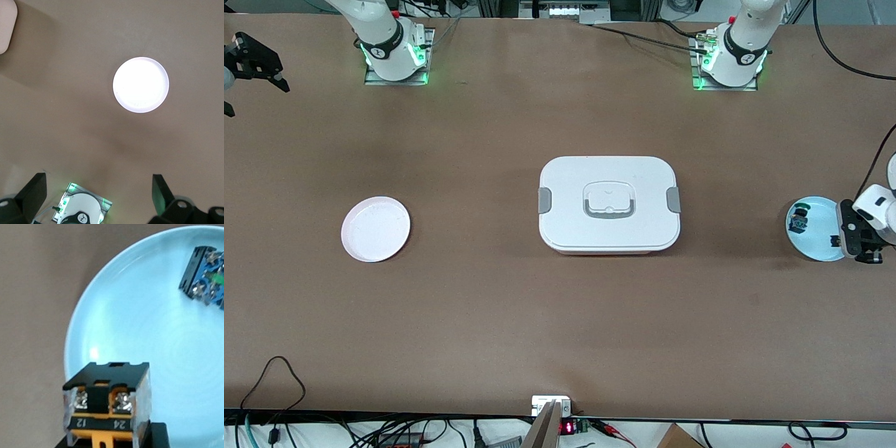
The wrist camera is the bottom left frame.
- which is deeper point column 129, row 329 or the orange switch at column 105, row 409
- My answer is point column 129, row 329.
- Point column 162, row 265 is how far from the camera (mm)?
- 224 mm or so.
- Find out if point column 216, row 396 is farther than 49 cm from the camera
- No
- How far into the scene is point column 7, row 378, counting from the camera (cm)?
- Approximately 25.3 cm.
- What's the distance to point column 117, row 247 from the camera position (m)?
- 0.224 m from the camera.
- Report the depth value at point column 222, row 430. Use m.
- About 0.267 m from the camera.
